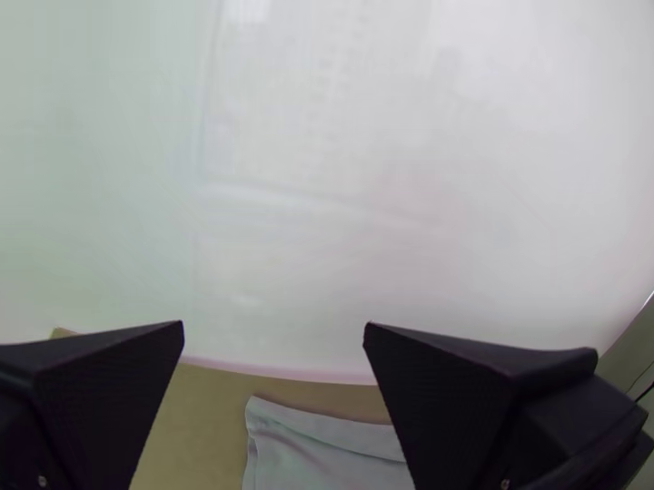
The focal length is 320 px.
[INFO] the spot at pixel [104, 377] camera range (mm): 51
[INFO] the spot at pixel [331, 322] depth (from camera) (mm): 374
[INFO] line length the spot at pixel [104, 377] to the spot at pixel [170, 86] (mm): 218
